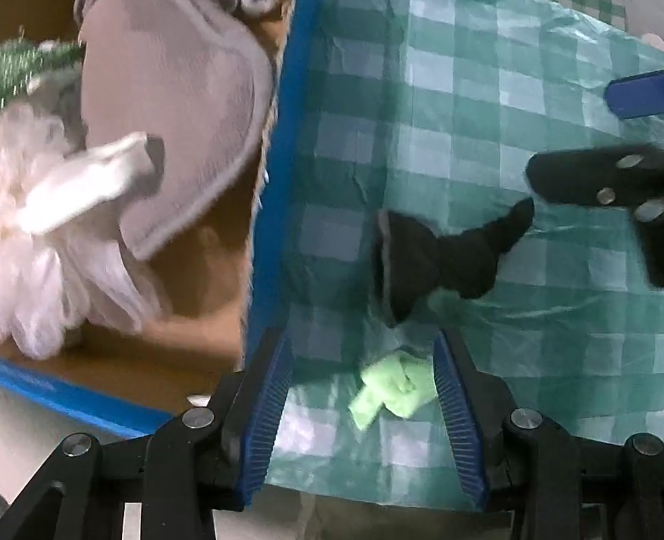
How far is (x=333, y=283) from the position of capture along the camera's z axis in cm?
24.5

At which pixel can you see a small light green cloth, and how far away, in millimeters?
[389, 388], 223 millimeters

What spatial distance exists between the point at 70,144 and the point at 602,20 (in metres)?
0.885

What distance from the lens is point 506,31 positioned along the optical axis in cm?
25.4

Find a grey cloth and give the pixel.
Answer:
[169,77]

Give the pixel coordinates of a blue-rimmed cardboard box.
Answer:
(286,109)

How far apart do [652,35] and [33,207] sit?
1.235 metres

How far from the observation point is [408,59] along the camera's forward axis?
254mm

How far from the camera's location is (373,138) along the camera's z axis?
251 mm

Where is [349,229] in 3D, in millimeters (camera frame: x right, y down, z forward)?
(10, -24, 247)

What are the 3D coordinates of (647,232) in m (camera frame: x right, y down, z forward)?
(0.065, -0.006, 0.068)

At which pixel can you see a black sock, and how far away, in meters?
(430, 258), 0.211 meters

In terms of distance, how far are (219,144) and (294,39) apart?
2.39 inches

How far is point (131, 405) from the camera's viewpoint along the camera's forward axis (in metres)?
0.151

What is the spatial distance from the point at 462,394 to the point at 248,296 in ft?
0.241

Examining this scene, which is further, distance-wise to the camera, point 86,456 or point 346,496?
point 346,496

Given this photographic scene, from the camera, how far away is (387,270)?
0.212 metres

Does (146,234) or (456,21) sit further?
(456,21)

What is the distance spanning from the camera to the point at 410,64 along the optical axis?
0.253 metres

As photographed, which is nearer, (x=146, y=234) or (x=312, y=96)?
(x=146, y=234)

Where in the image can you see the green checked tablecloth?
[499, 77]

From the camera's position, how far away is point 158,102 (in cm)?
15.0
